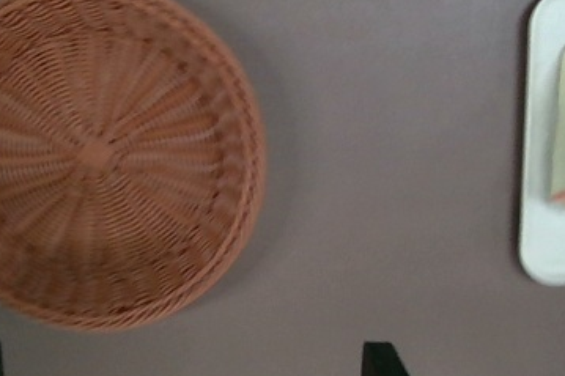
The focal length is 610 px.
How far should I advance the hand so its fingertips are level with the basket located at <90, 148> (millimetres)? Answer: About 380 millimetres
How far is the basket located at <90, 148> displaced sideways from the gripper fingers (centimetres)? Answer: 11.1 centimetres to the left
